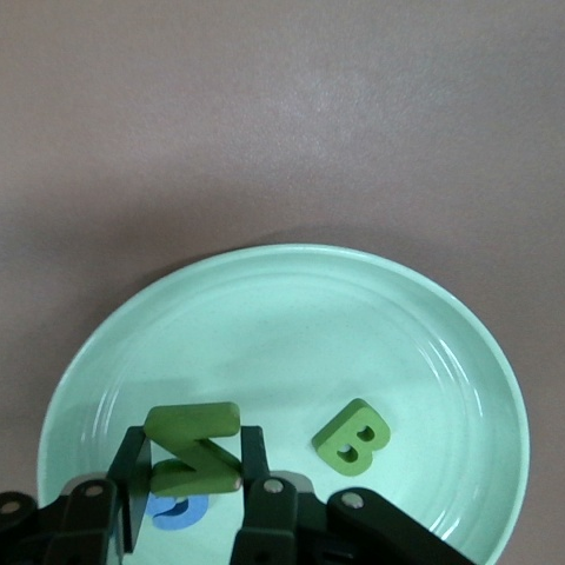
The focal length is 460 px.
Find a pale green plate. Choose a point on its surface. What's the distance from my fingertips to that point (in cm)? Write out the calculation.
Where the fingertips would meet: at (193, 450), depth ~ 16.4 cm
Pale green plate: at (287, 332), depth ~ 19.1 cm
Ahead = object depth - fingertip depth = 19.1 - 16.4 = 2.7 cm
Right of the fingertips ~ 3.8 cm
Down from the fingertips ~ -4.0 cm
Straight-line distance = sqrt(ahead**2 + right**2 + down**2) = sqrt(2.7**2 + 3.8**2 + (-4.0)**2) = 6.1 cm
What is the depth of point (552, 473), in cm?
21.5
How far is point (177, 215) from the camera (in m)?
0.185
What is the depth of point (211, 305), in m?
0.186
